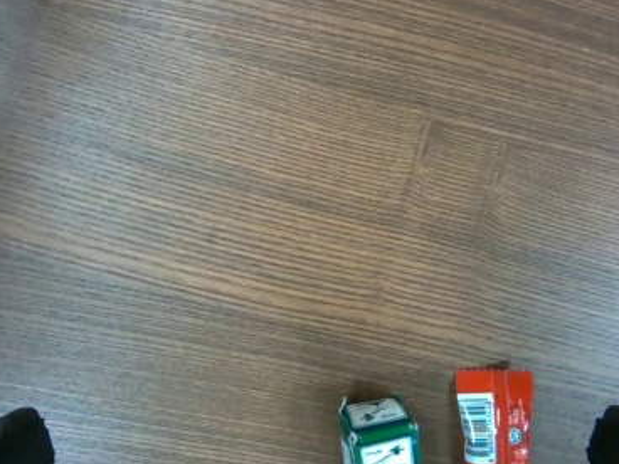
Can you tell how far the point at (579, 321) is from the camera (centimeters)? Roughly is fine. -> About 25 centimeters
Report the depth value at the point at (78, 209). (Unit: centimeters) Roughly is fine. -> About 23 centimeters
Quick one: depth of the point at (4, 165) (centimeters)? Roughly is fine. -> About 23 centimeters
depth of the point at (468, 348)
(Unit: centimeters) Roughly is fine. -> About 25 centimeters
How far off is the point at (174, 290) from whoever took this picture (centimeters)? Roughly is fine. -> About 23 centimeters
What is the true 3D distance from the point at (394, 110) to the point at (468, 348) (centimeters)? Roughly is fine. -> About 11 centimeters
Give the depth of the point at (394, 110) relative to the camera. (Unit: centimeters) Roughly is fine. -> About 24 centimeters
